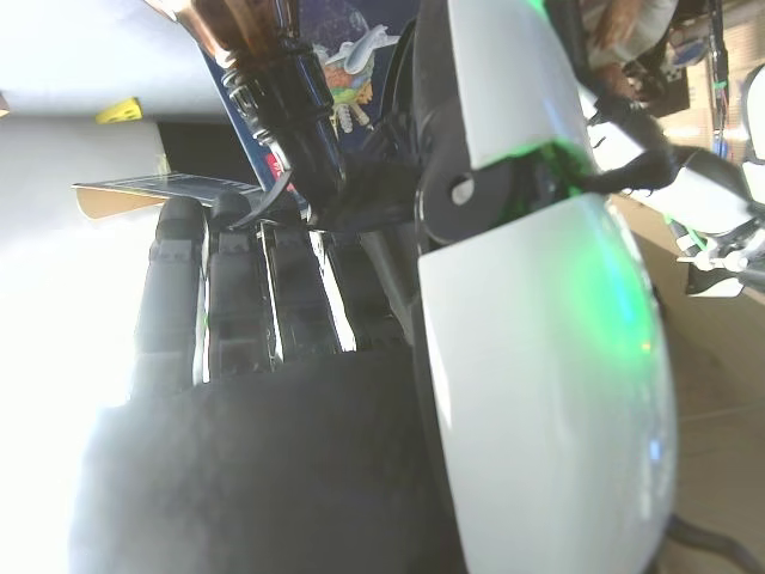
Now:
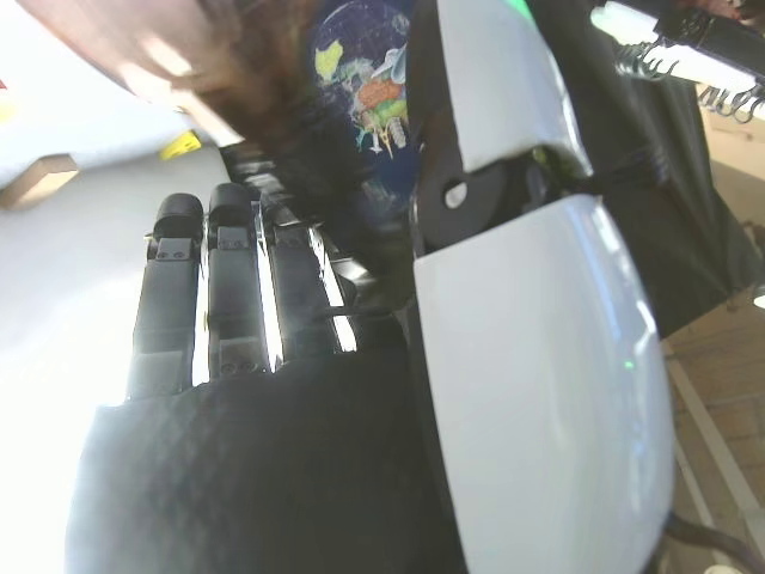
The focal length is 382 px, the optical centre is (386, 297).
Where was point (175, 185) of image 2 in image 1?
[109, 151]
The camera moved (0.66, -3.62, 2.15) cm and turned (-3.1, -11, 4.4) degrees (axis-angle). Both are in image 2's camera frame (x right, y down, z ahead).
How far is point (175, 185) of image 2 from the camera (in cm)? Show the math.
Same point in image 1: (109, 151)
Lens distortion: too large to triangulate
Depth by eye ≈ 43.4 cm
